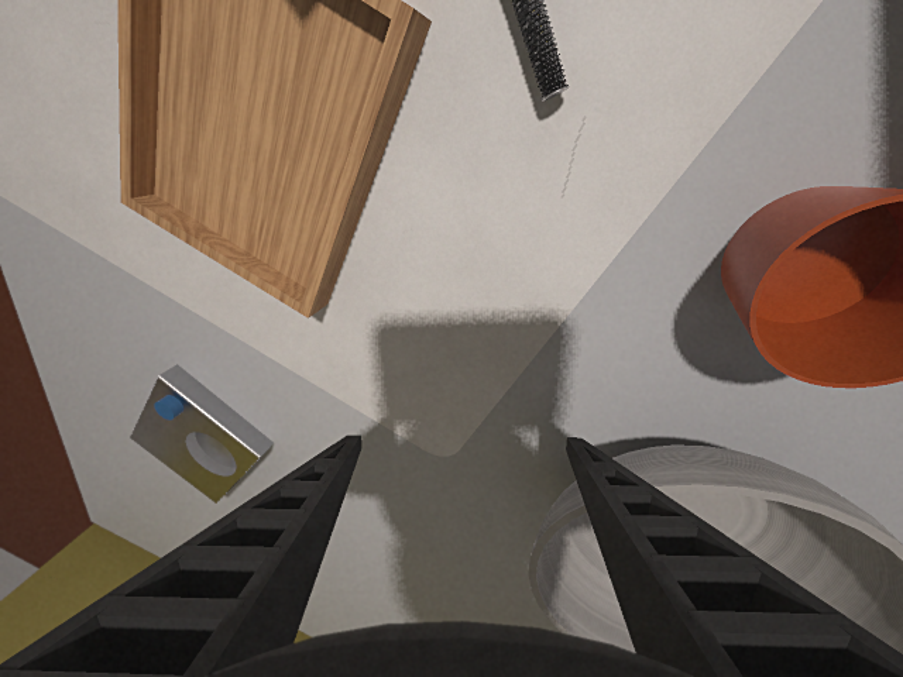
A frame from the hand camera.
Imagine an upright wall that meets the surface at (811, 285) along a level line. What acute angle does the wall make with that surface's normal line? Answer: 0°.
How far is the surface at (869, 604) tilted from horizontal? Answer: 70°.
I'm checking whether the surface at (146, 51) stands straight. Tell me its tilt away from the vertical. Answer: 0°.
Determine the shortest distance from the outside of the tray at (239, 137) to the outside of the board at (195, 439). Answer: 10cm.
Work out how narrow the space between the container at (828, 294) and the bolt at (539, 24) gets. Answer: 6cm.
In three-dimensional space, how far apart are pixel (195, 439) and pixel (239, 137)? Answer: 19cm.
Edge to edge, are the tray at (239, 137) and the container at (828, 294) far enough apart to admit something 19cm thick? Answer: No.
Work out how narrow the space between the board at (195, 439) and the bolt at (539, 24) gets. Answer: 22cm.
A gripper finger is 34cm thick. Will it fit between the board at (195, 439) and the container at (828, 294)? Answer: No.
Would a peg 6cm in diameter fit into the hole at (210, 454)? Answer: No.
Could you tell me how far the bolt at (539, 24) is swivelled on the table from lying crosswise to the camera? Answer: 65°.
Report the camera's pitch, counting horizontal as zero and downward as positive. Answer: 57°.
